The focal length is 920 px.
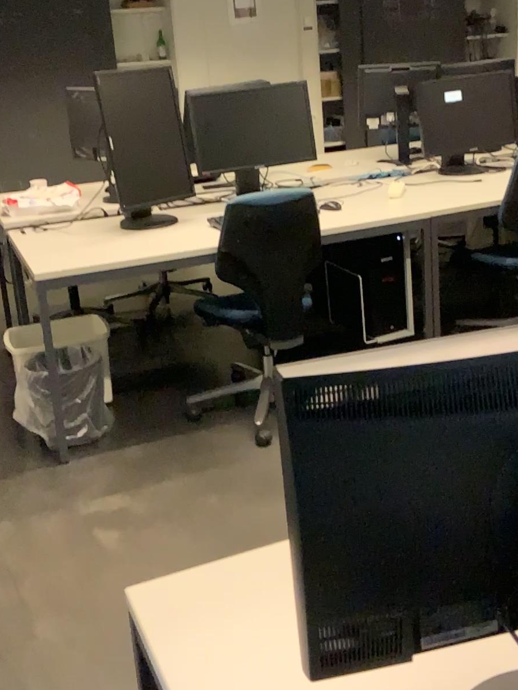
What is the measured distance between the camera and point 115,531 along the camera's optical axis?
2956 mm

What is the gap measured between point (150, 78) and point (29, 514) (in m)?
1.75

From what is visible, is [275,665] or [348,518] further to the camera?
[275,665]

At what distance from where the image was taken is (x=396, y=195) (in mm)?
4008

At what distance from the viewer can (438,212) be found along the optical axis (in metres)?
3.74

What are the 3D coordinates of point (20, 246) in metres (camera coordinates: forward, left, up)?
(3.54, 0.92, 0.38)

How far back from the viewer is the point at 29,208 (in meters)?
4.16

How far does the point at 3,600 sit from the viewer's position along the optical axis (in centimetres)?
266

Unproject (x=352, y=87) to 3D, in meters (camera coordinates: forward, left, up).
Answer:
(4.85, -0.51, 1.39)

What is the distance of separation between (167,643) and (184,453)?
86.2 inches

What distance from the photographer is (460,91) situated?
4.37 m

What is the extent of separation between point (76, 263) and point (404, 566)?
2.50 metres

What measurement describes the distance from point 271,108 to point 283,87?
0.14 metres

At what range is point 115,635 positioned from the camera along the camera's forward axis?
2493 millimetres

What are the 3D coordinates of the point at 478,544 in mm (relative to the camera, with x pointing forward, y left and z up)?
(953, -224, -203)

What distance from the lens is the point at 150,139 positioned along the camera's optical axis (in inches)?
145

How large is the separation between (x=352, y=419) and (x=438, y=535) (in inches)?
6.3

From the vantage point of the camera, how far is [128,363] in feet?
13.5

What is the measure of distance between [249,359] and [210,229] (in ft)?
1.93
